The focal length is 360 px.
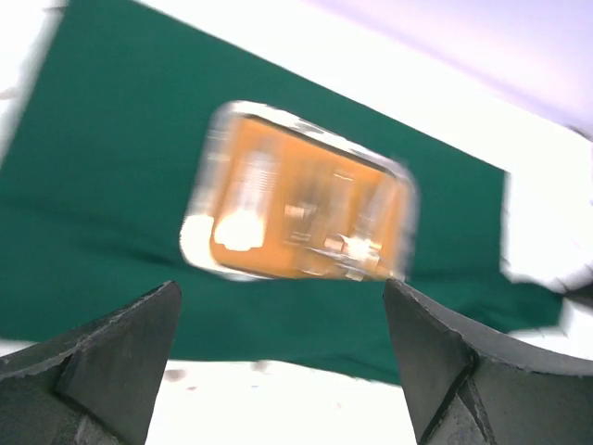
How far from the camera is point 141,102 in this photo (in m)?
0.341

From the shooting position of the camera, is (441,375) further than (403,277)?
No

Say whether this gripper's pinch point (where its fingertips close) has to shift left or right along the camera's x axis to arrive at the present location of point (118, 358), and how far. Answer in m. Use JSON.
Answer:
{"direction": "left", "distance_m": 0.041}

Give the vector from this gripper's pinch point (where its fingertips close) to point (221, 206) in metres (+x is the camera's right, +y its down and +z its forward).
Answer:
(-0.072, -0.044, 0.210)

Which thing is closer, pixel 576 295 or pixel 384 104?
pixel 576 295

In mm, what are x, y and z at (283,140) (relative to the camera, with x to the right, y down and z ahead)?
(-20, -94, 398)

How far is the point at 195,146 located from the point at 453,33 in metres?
0.387

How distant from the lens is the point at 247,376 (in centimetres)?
35.5

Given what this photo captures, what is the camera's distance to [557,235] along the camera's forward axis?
616 millimetres

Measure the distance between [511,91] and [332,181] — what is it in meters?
0.413

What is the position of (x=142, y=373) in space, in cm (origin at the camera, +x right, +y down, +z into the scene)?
(-4.9, 4.5, 10.9)

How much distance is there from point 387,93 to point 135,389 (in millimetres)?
471

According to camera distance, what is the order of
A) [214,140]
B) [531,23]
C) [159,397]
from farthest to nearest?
[531,23] > [214,140] > [159,397]

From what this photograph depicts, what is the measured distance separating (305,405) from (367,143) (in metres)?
0.312

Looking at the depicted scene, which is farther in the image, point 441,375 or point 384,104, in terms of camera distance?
point 384,104

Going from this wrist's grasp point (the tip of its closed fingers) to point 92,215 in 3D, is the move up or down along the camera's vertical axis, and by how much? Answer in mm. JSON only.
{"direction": "up", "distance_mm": 33}

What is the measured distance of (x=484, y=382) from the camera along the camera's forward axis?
0.070 metres

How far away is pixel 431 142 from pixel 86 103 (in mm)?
417

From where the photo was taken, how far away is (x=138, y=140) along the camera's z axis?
33.6cm

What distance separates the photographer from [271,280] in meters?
0.371

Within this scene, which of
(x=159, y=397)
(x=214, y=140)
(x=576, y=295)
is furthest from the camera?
(x=576, y=295)

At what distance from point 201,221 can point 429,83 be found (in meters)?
0.389

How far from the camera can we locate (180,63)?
14.24 inches

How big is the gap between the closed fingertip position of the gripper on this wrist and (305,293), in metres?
0.243

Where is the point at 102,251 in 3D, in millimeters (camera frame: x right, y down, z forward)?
(-173, 23, 309)

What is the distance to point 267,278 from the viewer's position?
0.369m

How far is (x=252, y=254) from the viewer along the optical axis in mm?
366
